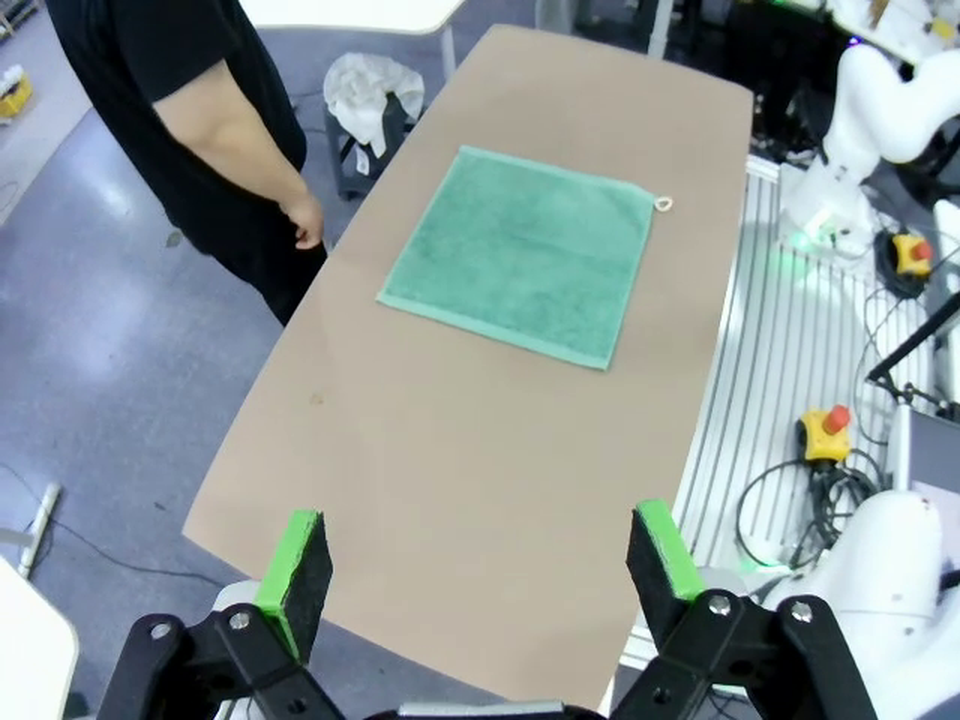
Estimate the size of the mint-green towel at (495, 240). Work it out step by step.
Physical span ≈ 34.0 cm
Edge pixels: (422, 218), (632, 282)
Span in the image = √((632 − 422)² + (282 − 218)²) = 220 px
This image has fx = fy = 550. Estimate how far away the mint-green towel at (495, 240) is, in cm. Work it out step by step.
Distance = focal length × physical span / span in the image = 550 × 34.0 / 220 = 85.0 cm
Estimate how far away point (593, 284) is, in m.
0.780
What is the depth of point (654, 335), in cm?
74.4
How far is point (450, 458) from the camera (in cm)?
69.1
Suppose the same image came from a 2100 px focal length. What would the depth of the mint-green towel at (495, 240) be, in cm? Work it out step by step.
Distance = focal length × physical span / span in the image = 2100 × 34.0 / 220 = 324.5 cm
